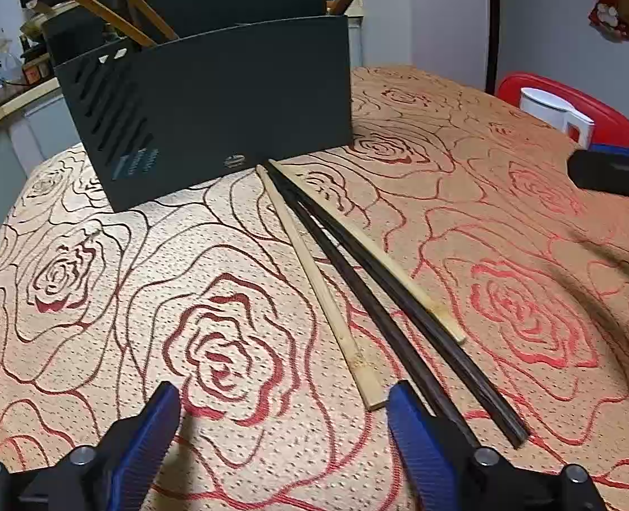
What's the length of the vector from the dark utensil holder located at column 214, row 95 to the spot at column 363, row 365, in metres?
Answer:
0.197 metres
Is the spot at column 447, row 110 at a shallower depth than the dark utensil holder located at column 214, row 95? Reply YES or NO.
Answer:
NO
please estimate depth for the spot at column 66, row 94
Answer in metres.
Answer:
0.168 metres
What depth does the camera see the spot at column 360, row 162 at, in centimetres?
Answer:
26.0 centimetres
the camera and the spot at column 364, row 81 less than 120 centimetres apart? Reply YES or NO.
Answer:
YES
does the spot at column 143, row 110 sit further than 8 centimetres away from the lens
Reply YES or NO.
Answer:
YES
